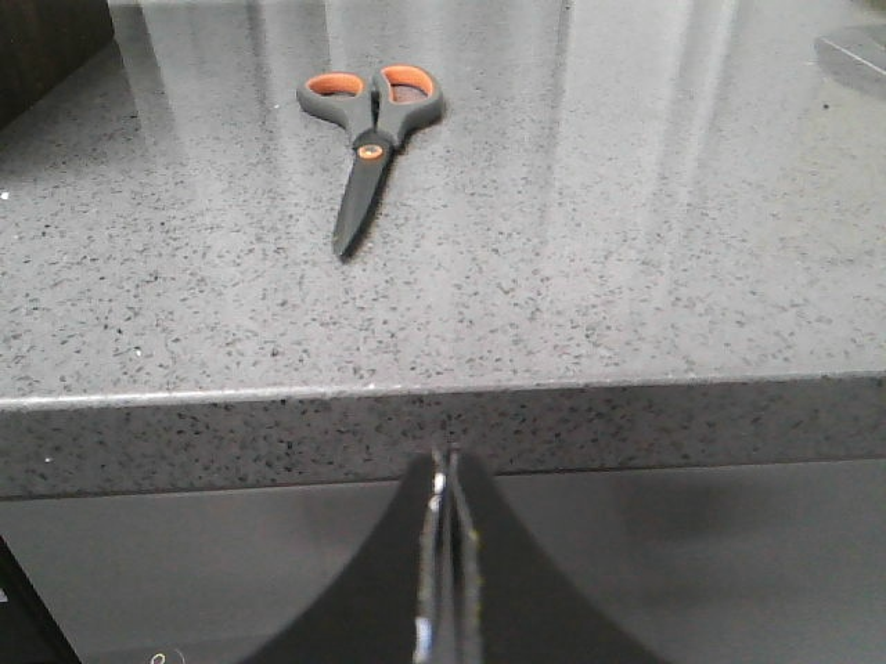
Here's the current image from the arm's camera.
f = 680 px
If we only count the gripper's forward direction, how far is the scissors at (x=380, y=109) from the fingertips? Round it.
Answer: 0.26 meters more.
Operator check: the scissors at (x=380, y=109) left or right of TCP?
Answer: Left, I think.
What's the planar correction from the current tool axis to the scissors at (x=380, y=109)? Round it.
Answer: Shift 0.03 meters left and 0.05 meters up.
